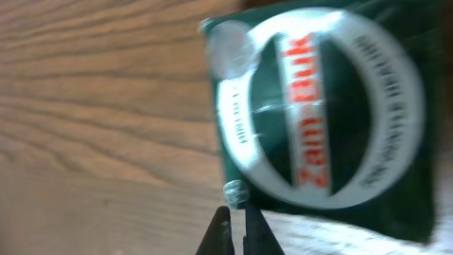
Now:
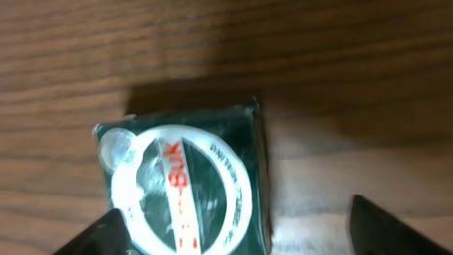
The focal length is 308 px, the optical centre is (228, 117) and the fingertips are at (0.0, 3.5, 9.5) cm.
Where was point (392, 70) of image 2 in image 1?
out of view
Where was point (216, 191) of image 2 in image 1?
[362, 105]
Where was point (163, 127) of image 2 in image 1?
[289, 13]
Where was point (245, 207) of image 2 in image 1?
[409, 129]
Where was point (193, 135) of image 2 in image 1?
[333, 21]
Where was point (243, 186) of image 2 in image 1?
[410, 99]
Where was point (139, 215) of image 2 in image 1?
[250, 137]
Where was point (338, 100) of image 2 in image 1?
out of view
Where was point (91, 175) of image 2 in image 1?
[199, 96]
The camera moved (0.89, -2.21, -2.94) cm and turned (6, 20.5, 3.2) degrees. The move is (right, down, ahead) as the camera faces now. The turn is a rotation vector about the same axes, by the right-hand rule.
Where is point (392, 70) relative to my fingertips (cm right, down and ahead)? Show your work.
In image 1: out of view, so can't triangulate
Depth ~ 11.8 cm
Right of the camera = (x - centre x) * depth / focal length = (392 - 228) * 11.8 / 308 = 6.3 cm
Down from the camera = (y - centre y) * depth / focal length = (70 - 117) * 11.8 / 308 = -1.8 cm
Offset = (right, down, depth) - fingertips = (6.3, -1.8, 11.8) - (0.0, 3.5, 9.5) = (6.3, -5.3, 2.3) cm
Between the fingers? no
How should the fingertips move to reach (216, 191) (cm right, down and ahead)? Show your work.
In image 1: (362, 105)
Lens distortion: small
Without the rotation = (362, 105) rotated by (-6, -20.5, -3.2) degrees = (244, 133)
Parallax in y = 133 - 191 = -58 px
Pixels from centre = 133 - 117 = 16 px
Depth = (focal length * move down - pixels from centre * move ahead) / parallax = (308 * (-2.21) - 16 * (-2.94)) / (-58) = (-680.68 - (-47.04)) / (-58) = -633.64 / (-58) = 10.9 cm
Right of the camera = (x - centre x) * depth / focal length = (216 - 228) * 10.9 / 308 = -0.4 cm
Down from the camera = (y - centre y) * depth / focal length = (191 - 117) * 10.9 / 308 = 2.6 cm
Offset = (right, down, depth) - fingertips = (-0.4, 2.6, 10.9) - (0.0, 3.5, 9.5) = (-0.4, -0.9, 1.4) cm
Between the fingers? no
